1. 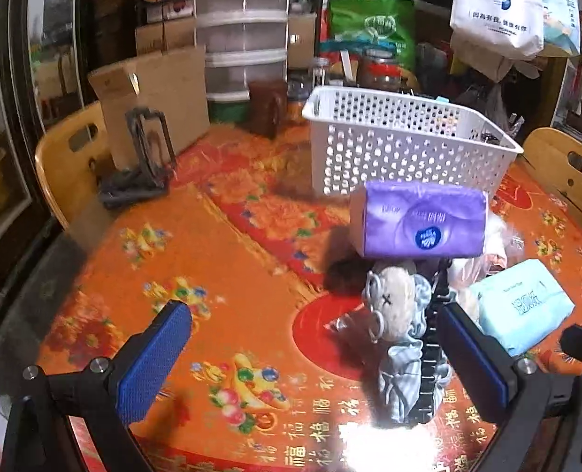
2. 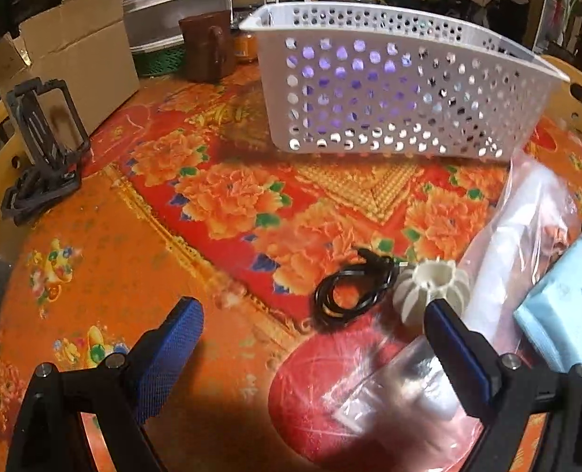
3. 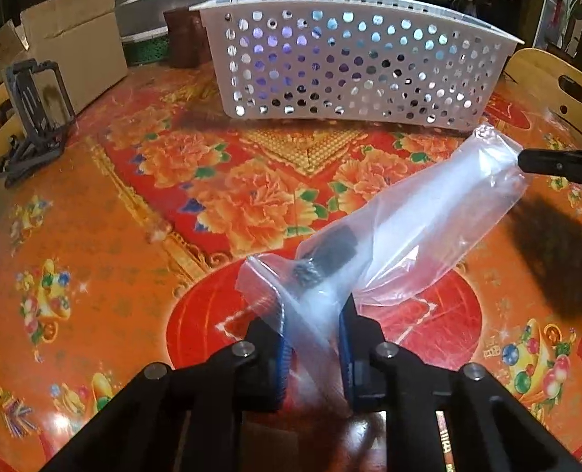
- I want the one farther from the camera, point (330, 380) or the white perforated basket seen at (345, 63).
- the white perforated basket seen at (345, 63)
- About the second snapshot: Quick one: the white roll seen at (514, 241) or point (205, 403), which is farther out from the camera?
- the white roll seen at (514, 241)
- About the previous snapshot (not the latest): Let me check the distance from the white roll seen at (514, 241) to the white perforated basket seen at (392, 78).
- 15.0 cm
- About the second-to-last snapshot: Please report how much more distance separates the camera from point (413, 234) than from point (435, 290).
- 7.1 cm
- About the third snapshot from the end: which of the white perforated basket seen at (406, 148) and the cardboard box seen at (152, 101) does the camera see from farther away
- the cardboard box
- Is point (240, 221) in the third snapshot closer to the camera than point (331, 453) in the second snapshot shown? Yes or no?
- no
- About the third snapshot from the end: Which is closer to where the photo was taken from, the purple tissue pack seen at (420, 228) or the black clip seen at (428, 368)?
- the black clip
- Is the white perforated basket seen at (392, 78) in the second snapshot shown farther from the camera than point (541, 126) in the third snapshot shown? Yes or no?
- no
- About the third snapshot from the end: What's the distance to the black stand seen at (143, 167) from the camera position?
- 36.6 cm
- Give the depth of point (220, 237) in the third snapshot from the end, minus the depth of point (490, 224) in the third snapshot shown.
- 16.6 cm
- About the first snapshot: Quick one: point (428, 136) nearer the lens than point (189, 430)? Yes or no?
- no
